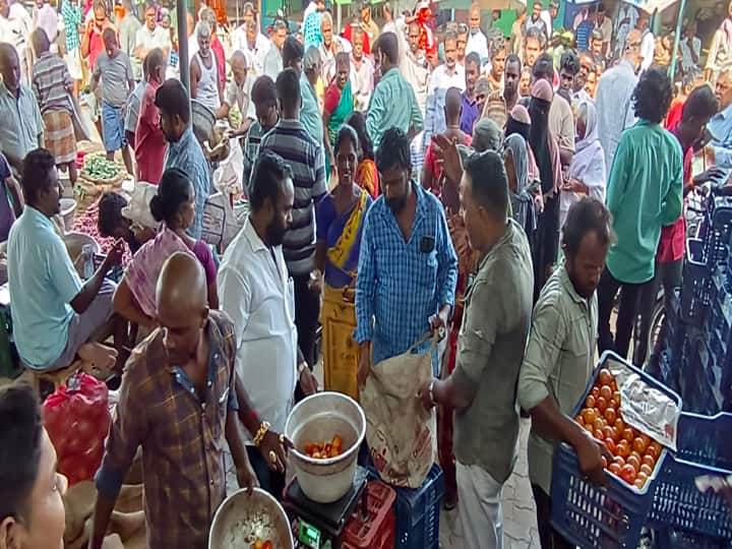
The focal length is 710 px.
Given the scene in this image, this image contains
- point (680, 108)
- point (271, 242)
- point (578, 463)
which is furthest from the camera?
point (680, 108)

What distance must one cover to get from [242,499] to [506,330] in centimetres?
94

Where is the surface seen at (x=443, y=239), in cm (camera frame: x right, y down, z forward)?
(32, -14, 289)

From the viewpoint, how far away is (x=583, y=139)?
5.18 metres

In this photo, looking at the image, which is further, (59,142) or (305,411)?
(59,142)

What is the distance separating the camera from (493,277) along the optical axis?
2.20m

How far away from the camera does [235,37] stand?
27.2ft

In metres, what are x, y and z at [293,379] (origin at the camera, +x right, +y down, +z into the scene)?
(-0.26, 0.38, 2.54)

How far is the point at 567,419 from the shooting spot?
2.07 meters

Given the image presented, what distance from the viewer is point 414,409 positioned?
255cm

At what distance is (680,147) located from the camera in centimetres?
381

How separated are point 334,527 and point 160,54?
15.5 feet

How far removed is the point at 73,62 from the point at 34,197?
7.00m

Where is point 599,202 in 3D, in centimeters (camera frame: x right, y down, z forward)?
(72, -22, 217)

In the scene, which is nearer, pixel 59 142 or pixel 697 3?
pixel 697 3

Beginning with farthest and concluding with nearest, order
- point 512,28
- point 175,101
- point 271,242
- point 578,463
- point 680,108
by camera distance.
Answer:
1. point 512,28
2. point 680,108
3. point 175,101
4. point 271,242
5. point 578,463

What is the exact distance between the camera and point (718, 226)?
10.1 feet

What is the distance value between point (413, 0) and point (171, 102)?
14.7 feet

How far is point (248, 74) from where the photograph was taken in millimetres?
7988

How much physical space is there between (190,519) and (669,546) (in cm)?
138

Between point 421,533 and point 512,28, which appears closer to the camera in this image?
point 421,533

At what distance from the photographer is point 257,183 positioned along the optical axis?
2.43m

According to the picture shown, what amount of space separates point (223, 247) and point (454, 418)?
254cm
